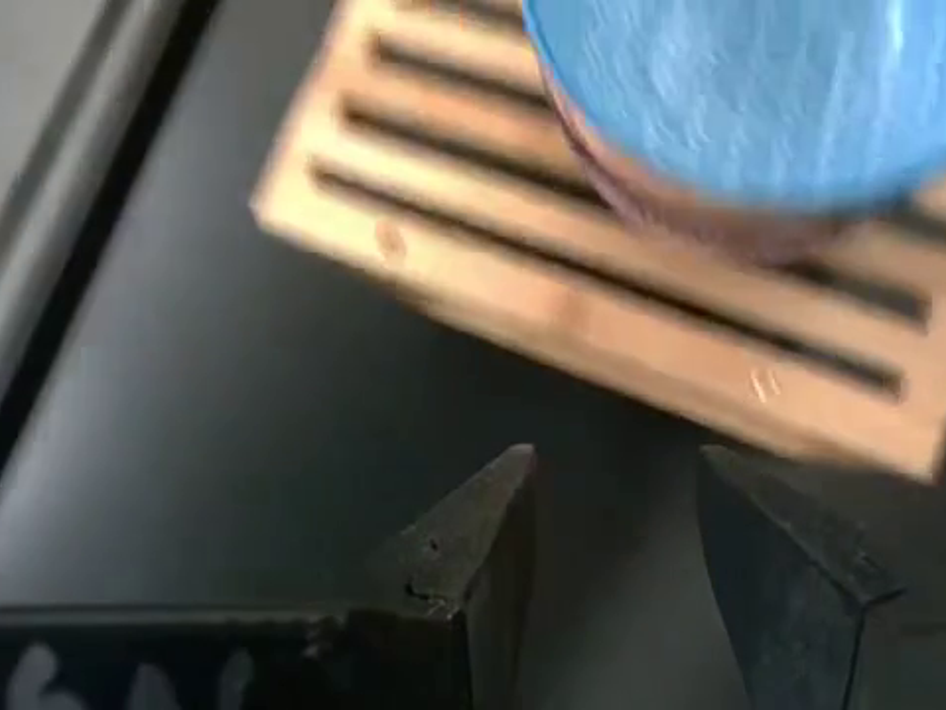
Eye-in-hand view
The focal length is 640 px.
**How far must I translate sideways so my jaws align with the light-blue bowl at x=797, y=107?**
4.3 centimetres to the right

**If I'm looking through this camera, how far away is the light-blue bowl?**
14.1 centimetres

